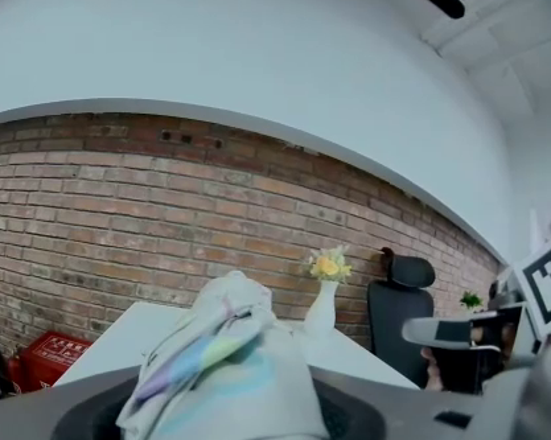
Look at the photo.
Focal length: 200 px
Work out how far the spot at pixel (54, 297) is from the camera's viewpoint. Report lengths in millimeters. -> 432 millimeters
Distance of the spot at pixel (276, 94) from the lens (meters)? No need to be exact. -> 0.69 meters
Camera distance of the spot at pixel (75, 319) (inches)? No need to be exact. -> 18 inches
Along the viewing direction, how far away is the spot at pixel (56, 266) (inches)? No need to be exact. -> 18 inches
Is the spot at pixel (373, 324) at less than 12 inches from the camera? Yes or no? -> no
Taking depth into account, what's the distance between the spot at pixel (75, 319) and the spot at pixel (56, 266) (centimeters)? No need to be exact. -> 23 centimeters
